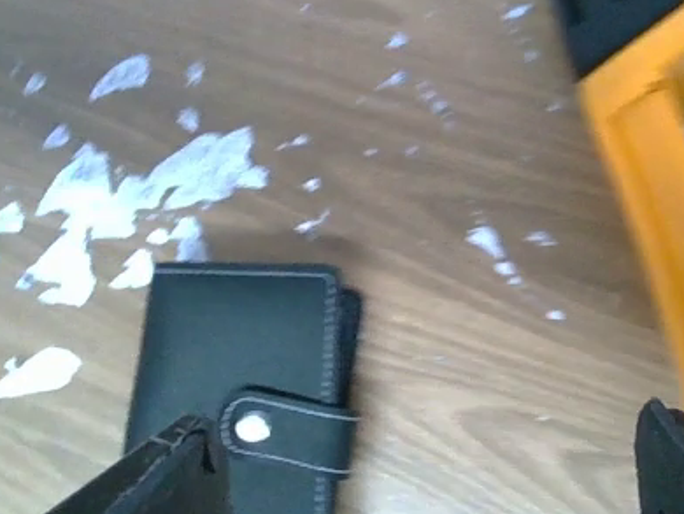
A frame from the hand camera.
**Question:** Q: distance between pixel [327, 234] and the orange tray seen at [655, 232]? No need to be exact.
**Answer:** approx. 5 inches

**Question:** Q: distance between pixel [449, 471] and pixel [227, 309]? No need to be exact.
**Answer:** approx. 4 inches

**Question:** Q: distance between pixel [123, 471] and pixel [35, 479]? No need to be exact.
**Answer:** approx. 9 inches

**Question:** How far away from the viewer does the orange tray seen at [655, 232] sit? No need to be exact.
**Answer:** approx. 7 inches

**Question:** does pixel [35, 479] exceed 24 inches in distance from the camera
Return a boolean.
**Answer:** false

**Question:** Tell me the distance from the viewpoint to pixel [227, 309]. No need to be exact.
**Answer:** approx. 9 inches

